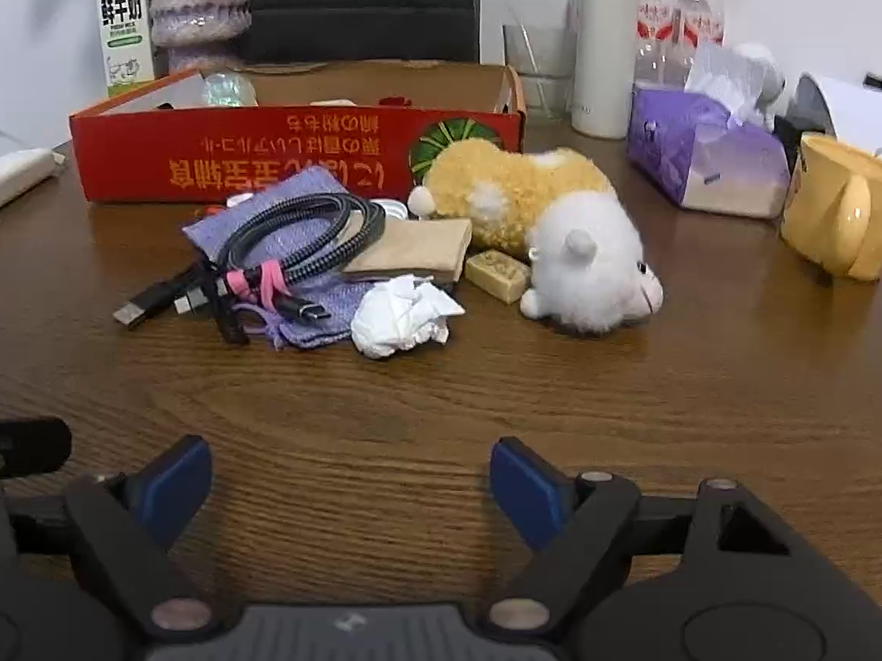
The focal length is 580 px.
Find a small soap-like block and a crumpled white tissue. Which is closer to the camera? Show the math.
Small soap-like block: at (496, 275), depth ≈ 27.3 cm
Crumpled white tissue: at (402, 317), depth ≈ 22.7 cm
Compare the depths: 22.7 < 27.3
Closer: crumpled white tissue
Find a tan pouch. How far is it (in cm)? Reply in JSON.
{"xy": [414, 248], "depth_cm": 26.4}
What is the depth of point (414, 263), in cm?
25.5
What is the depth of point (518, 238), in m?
0.276
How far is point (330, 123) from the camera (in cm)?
33.8
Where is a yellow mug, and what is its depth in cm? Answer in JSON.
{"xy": [846, 209], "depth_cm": 24.3}
